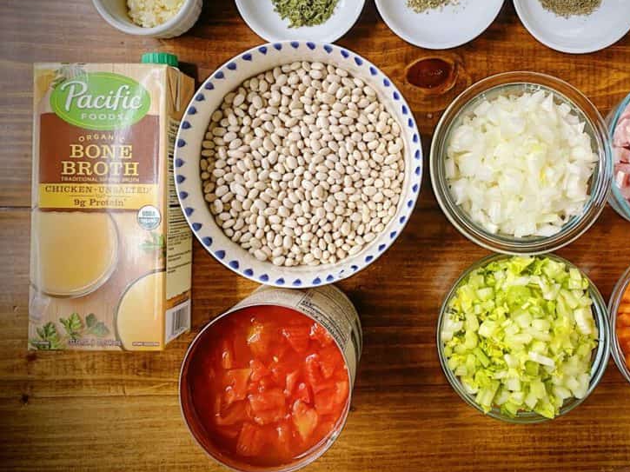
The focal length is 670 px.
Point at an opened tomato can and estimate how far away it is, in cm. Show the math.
Location: (273, 379)
Edge pixels: (210, 455), (341, 292)
Size in pixels = √((341 - 210)² + (455 - 292)²) = 209 px
True size ≈ 13.0 cm
Distance = focal length × true size / size in pixels = 670 × 13.0 / 209 = 41.7 cm
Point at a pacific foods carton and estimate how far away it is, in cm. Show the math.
Location: (107, 208)
Edge pixels: (107, 64), (107, 349)
Size in pixels = 349 - 64 = 285 px
True size ≈ 18.2 cm
Distance = focal length × true size / size in pixels = 670 × 18.2 / 285 = 42.8 cm
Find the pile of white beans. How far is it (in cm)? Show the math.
Location: (301, 164)
Edge pixels: (215, 220), (387, 110)
Size in pixels = √((387 - 215)² + (220 - 110)²) = 204 px
True size ≈ 13.5 cm
Distance = focal length × true size / size in pixels = 670 × 13.5 / 204 = 44.3 cm
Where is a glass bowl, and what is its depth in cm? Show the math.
Location: (518, 89)
Edge pixels: (504, 73), (542, 252)
Size in pixels = √((542 - 504)² + (252 - 73)²) = 183 px
True size ≈ 12.4 cm
Distance = focal length × true size / size in pixels = 670 × 12.4 / 183 = 45.4 cm
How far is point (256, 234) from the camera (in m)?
0.438
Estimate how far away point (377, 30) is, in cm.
47.4
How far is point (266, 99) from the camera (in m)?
0.444
